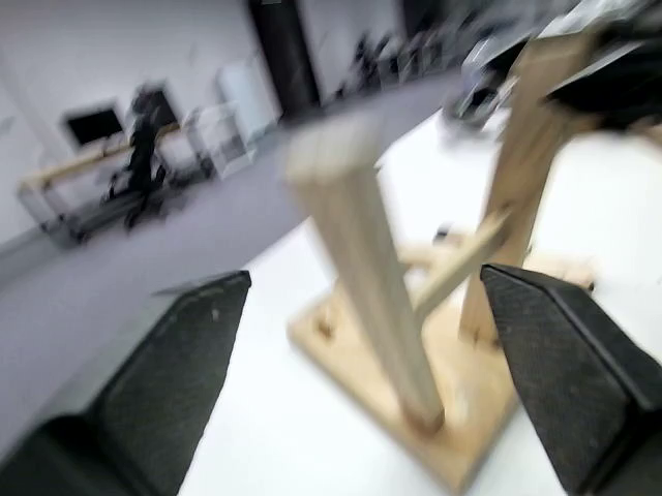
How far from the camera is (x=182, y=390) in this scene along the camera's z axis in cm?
6.5

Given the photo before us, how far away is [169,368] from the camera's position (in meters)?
0.060

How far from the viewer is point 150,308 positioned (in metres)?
0.065

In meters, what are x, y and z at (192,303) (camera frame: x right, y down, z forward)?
(-0.033, 0.009, 0.069)

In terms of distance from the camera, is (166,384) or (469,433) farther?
(469,433)

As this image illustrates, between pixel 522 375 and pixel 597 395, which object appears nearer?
pixel 597 395

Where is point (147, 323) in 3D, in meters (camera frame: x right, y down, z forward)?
(-0.038, 0.011, 0.060)

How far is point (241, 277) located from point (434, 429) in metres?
0.172

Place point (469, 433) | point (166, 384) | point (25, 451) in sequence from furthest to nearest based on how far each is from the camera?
point (469, 433)
point (166, 384)
point (25, 451)

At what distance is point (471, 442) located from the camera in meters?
0.193

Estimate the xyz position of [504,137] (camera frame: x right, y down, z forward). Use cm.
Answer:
(8.9, -7.1, 17.6)

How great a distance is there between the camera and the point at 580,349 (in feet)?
0.193

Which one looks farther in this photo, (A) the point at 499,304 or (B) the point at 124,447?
(A) the point at 499,304

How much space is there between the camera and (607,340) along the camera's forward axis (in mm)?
57

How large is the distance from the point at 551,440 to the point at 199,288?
0.282 ft

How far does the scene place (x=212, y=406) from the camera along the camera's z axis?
3.08 inches

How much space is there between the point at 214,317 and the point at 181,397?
19mm

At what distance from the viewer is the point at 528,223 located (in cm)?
19.1

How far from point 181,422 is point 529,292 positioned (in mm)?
82

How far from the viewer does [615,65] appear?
0.120m

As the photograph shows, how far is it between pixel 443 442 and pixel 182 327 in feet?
0.626

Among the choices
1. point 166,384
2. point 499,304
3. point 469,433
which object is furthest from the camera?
point 469,433

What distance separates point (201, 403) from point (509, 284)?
8.2 centimetres
